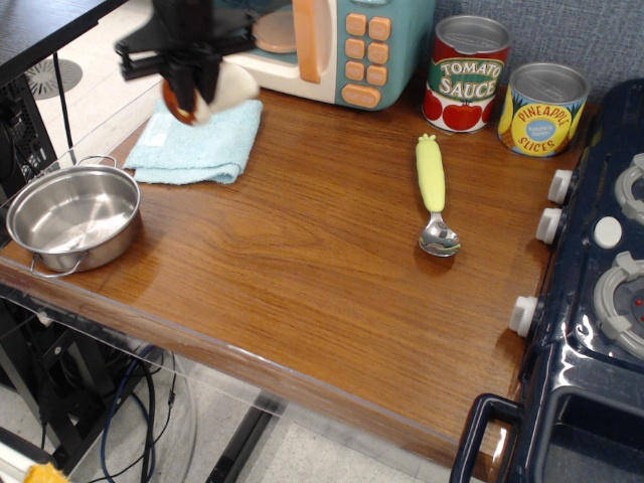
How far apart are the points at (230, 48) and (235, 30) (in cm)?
2.0
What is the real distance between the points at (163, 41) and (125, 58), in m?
0.028
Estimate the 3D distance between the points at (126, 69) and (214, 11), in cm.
7.6
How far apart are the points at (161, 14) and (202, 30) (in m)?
0.032
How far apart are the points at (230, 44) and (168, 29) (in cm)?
5.0
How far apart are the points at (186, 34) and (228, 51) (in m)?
0.047
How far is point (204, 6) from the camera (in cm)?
39.6
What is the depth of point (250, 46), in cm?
45.6
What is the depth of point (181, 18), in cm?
39.6
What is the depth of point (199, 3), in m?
0.392
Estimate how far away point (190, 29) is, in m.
0.407
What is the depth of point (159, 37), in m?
0.416
